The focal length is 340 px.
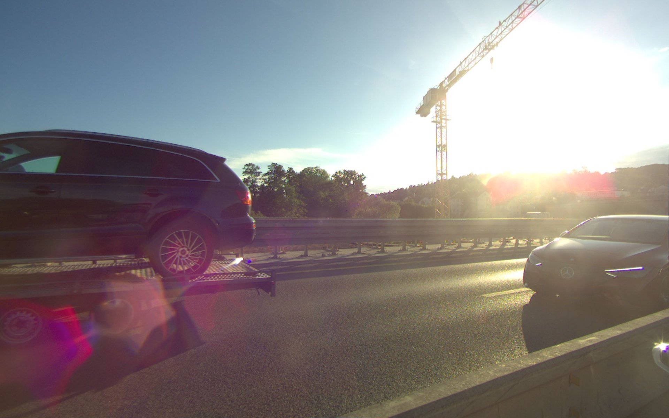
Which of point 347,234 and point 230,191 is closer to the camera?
point 230,191

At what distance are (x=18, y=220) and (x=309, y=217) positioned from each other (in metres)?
3.40

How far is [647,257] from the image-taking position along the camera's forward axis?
5.49 m

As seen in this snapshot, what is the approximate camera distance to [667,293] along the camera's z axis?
5.26 m

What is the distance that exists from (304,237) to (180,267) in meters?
1.88

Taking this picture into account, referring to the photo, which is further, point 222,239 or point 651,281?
point 651,281

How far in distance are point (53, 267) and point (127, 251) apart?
53.0 inches

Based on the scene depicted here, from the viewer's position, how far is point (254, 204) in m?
4.94

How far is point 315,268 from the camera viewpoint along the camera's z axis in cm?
529

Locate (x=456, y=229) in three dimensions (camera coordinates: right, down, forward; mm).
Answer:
(4810, 708, 13771)

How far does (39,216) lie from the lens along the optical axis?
3.68 metres

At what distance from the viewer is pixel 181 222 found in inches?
172

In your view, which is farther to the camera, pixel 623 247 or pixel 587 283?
pixel 623 247

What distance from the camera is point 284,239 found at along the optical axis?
5.14 m

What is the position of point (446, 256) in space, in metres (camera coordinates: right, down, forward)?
(3.51, 1.39, 10.98)

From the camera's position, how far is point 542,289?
6518 mm

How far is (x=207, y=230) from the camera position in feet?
14.9

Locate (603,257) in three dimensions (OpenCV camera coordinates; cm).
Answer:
(413, 69, 532)

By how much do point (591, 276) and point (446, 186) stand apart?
2604 inches

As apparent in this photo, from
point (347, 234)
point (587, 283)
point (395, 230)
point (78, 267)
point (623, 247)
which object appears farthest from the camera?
point (395, 230)

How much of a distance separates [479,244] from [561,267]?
7.97 meters

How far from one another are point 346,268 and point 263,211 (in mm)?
3796

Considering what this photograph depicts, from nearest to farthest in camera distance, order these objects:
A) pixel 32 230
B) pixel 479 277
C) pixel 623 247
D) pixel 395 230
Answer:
pixel 32 230, pixel 623 247, pixel 479 277, pixel 395 230
